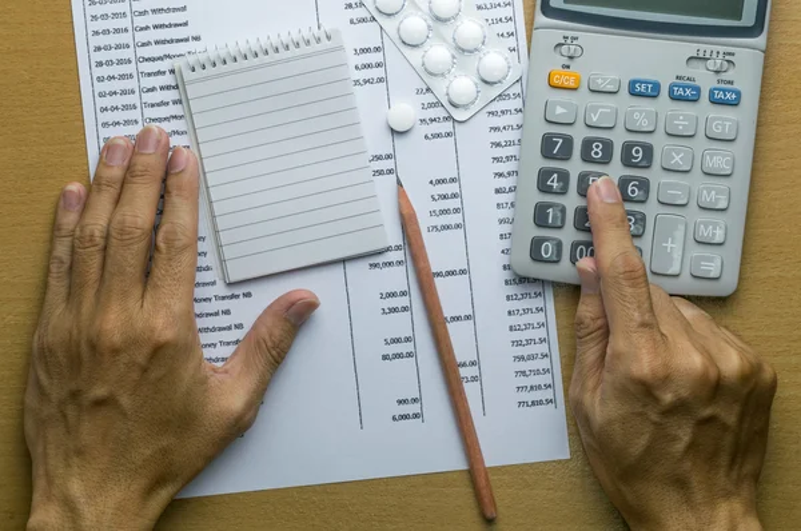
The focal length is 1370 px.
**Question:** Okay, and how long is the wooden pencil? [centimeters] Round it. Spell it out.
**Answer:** eighteen centimetres

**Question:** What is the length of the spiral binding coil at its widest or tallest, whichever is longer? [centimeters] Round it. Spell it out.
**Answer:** seven centimetres

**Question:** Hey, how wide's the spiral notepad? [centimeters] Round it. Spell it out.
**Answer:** eight centimetres

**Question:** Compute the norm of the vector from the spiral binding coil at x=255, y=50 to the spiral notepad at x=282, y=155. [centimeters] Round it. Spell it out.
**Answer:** six centimetres

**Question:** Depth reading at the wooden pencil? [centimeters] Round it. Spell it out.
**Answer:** seventy centimetres

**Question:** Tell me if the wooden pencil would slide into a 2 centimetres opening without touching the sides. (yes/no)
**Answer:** yes

